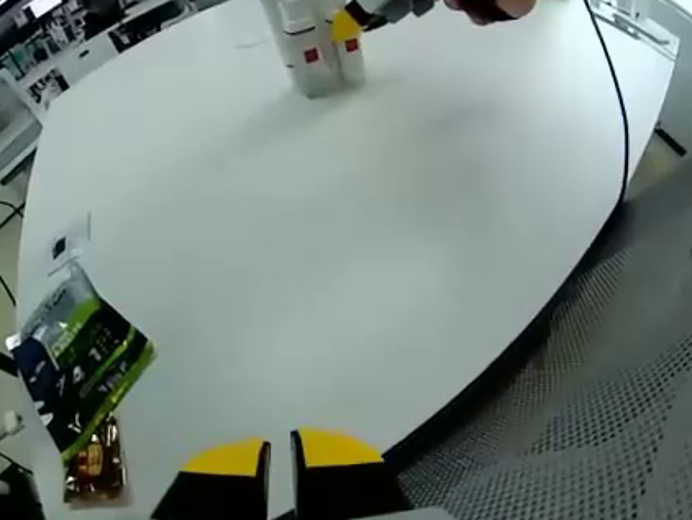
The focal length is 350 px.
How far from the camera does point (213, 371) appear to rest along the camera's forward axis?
195mm

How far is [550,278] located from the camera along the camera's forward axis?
209mm

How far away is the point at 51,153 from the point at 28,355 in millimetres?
443

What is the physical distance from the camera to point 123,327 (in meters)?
0.216

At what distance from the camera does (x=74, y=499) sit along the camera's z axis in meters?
0.139

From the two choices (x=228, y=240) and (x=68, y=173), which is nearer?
(x=228, y=240)

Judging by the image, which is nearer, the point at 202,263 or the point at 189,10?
the point at 202,263

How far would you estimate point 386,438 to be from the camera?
16.6 centimetres

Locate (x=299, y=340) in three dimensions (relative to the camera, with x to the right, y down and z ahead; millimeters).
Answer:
(-28, 48, 204)

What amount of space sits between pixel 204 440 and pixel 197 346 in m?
0.063

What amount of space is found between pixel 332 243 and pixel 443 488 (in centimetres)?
17.2

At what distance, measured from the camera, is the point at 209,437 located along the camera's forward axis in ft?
0.563

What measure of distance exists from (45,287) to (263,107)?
1.031ft

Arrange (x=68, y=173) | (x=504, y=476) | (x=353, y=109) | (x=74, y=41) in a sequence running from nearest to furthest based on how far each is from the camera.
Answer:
(x=504, y=476) < (x=353, y=109) < (x=68, y=173) < (x=74, y=41)

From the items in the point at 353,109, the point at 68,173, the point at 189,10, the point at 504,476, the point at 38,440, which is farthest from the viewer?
the point at 189,10

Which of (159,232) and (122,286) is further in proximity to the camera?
(159,232)

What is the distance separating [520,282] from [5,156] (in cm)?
212.5

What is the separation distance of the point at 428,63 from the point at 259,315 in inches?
14.97

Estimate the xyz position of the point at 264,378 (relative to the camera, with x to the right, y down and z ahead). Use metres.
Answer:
(-0.046, 0.070, 0.191)

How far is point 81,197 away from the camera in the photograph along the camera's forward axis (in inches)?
12.88

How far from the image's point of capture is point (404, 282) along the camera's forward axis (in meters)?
0.219

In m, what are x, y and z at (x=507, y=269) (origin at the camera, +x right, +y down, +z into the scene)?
(0.110, 0.005, 0.216)

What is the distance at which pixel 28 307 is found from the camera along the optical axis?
0.787 ft
